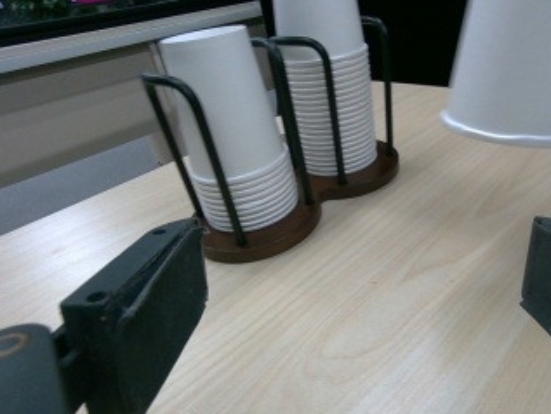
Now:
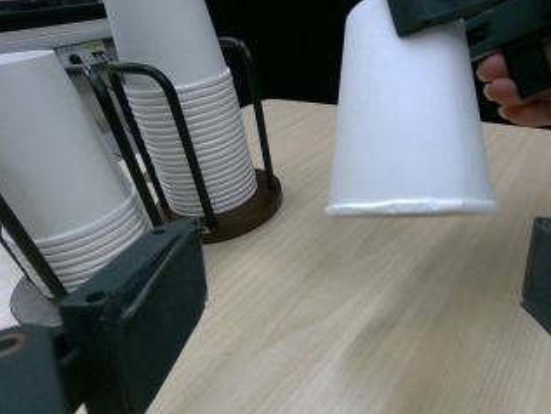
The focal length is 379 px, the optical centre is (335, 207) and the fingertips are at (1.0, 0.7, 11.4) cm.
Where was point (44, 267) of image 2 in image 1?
[227, 202]
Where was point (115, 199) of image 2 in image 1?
[274, 152]
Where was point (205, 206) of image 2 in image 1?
[340, 165]
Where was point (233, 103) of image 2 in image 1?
[366, 76]
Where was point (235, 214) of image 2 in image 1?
[361, 175]
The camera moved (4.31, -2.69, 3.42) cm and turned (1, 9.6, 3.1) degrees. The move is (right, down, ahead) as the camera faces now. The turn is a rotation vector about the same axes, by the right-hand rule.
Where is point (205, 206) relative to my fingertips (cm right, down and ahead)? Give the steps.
Same point in image 1: (340, 165)
Lens distortion: small
With the camera's turn undone = (340, 165) rotated by (-1, -9.6, -3.1) degrees = (274, 173)
Parallax in x = 274 − 205 = 69 px
Pixels from centre = 274 − 335 = -61 px
Depth = (focal length × move right − pixels from centre × move ahead) / parallax = (379 × 4.31 − (-61) × 3.42) / 69 = (1633.49 − (-208.62)) / 69 = 1842.11 / 69 = 26.7 cm
Right of the camera = (x − centre x) × depth / focal length = (205 − 335) × 26.7 / 379 = -9.2 cm
Down from the camera = (y − centre y) × depth / focal length = (206 − 207) × 26.7 / 379 = -0.1 cm
From the fingertips = (right, down, depth) − fingertips = (-9.2, -0.1, 26.7) − (1.0, 0.7, 11.4) = (-10.2, -0.8, 15.3) cm
Would the fingertips close on that exact spot? no
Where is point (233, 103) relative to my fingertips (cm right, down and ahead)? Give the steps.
Same point in image 1: (366, 76)
Lens distortion: small
With the camera's turn undone = (366, 76) rotated by (-1, -9.6, -3.1) degrees = (295, 83)
Parallax in x = 295 − 233 = 62 px
Pixels from centre = 295 − 335 = -40 px
Depth = (focal length × move right − pixels from centre × move ahead) / parallax = (379 × 4.31 − (-40) × 3.42) / 62 = (1633.49 − (-136.8)) / 62 = 1770.29 / 62 = 28.6 cm
Right of the camera = (x − centre x) × depth / focal length = (233 − 335) × 28.6 / 379 = -7.7 cm
Down from the camera = (y − centre y) × depth / focal length = (103 − 207) × 28.6 / 379 = -7.8 cm
From the fingertips = (right, down, depth) − fingertips = (-7.7, -7.8, 28.6) − (1.0, 0.7, 11.4) = (-8.7, -8.5, 17.2) cm
Would the fingertips close on that exact spot? no
